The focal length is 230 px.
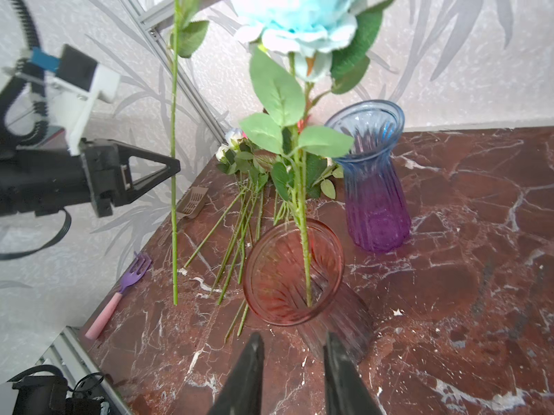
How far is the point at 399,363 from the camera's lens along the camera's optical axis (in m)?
0.306

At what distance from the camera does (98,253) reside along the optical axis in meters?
0.706

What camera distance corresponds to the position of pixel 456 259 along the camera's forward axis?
0.346m

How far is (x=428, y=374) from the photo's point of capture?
286 mm

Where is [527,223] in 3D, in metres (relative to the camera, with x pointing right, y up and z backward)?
(0.380, -0.022, -0.332)

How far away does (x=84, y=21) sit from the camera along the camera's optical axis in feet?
2.048

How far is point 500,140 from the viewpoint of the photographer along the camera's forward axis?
1.408 ft

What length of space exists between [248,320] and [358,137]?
0.355m

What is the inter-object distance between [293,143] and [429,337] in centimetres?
31.7

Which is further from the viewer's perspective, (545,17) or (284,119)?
(545,17)

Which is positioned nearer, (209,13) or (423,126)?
(423,126)

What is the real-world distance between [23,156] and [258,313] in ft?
0.844

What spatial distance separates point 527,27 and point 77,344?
110.9 cm

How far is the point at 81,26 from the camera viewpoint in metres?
0.623

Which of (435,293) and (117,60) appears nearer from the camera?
(435,293)

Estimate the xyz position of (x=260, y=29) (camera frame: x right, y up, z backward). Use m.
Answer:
(-0.009, 0.093, -0.132)

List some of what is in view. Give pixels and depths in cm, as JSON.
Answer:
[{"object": "purple fork", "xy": [132, 277], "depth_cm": 65.7}]

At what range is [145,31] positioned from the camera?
0.713 meters
